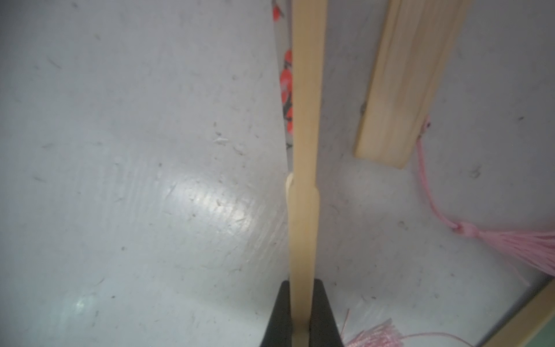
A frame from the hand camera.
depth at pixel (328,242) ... 4 in.
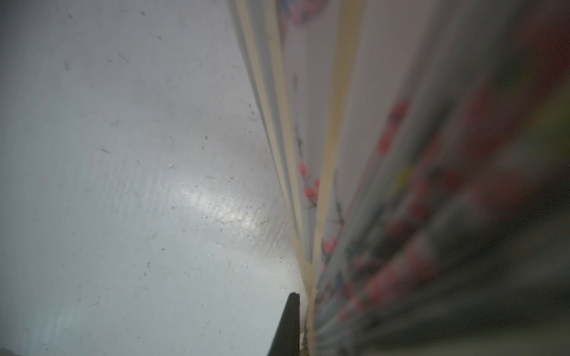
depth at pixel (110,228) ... 5 in.
